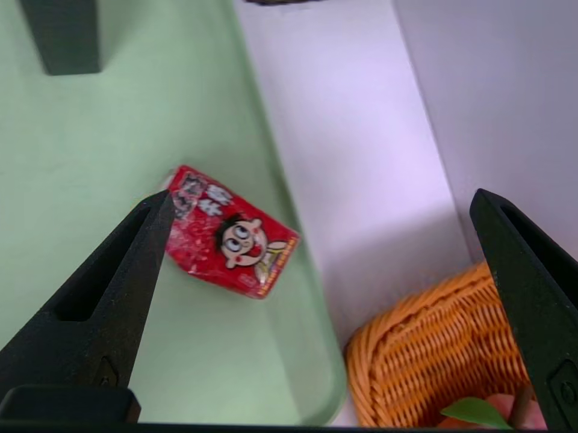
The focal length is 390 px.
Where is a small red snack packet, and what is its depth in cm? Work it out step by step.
Pixel: (232, 245)
Edges: (194, 275), (242, 198)
Span in pixels = sqrt((242 - 194)^2 + (275 - 198)^2) = 91 px
Actual span: about 5.6 cm
Depth = focal length * actual span / span in pixels = 390 * 5.6 / 91 = 24.0 cm
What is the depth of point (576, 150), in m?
0.26
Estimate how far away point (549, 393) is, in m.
0.08
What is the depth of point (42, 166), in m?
0.23
